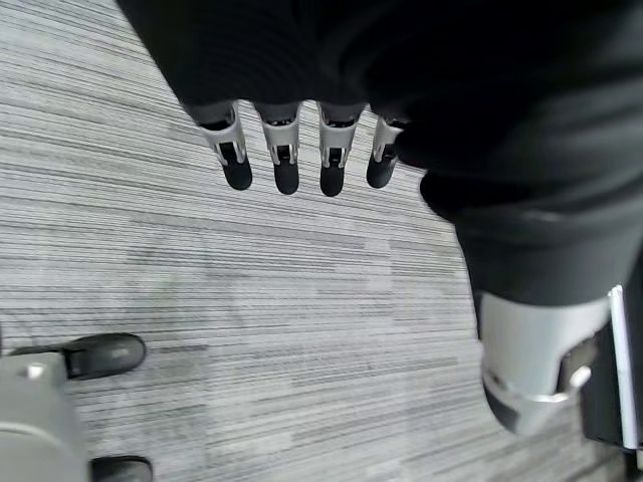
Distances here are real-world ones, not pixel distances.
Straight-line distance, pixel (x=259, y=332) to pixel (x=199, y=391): 14.8 centimetres.
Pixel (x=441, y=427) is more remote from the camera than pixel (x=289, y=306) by 15.6 centimetres.
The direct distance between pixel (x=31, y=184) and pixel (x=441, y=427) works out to 101.8 centimetres.
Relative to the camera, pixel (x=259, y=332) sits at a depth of 64.5 centimetres.
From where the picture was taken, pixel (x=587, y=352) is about 9.1 centimetres away.
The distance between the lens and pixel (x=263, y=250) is 66.9 centimetres.
